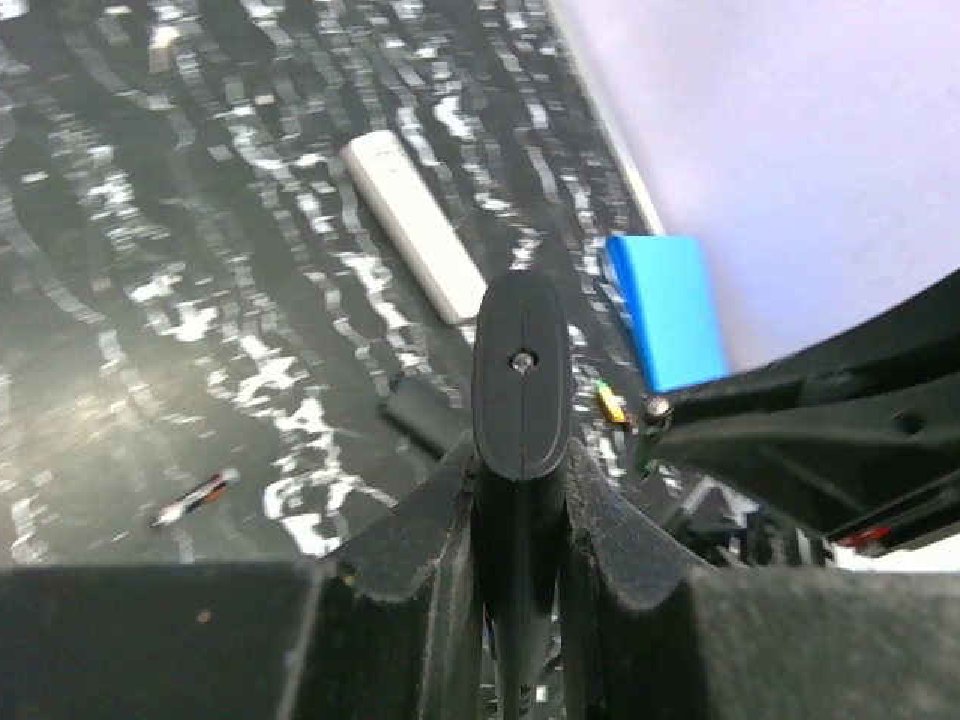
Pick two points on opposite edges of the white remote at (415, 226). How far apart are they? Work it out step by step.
Physical span ≈ 4.4 cm
Edge pixels: (393, 241), (441, 211)
Span in pixels = sqrt((441 - 393)^2 + (241 - 211)^2) = 57 px
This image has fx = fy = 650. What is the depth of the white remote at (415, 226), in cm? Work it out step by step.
Depth = focal length * physical span / span in pixels = 650 * 4.4 / 57 = 50.2 cm
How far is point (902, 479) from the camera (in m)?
0.212
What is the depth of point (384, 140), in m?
0.475
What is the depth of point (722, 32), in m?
0.700
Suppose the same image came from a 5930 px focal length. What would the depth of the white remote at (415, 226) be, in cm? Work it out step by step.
Depth = focal length * physical span / span in pixels = 5930 * 4.4 / 57 = 457.8 cm
